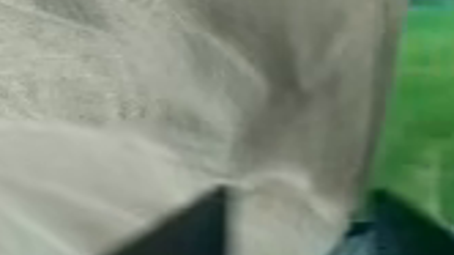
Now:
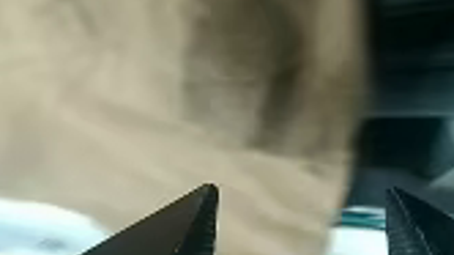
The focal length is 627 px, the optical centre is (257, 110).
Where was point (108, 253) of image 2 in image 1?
on the gripper
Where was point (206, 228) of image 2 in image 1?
on the gripper
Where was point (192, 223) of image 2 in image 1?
on the gripper
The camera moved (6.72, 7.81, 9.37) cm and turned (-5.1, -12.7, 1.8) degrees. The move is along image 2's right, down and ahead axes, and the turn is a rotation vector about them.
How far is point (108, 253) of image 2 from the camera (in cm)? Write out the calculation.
Same point in image 1: it moves with the camera, so can't triangulate
Depth by eye ≈ 11.6 cm
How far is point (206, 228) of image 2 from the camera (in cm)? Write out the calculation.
Same point in image 1: it moves with the camera, so can't triangulate
Depth by eye ≈ 14.8 cm
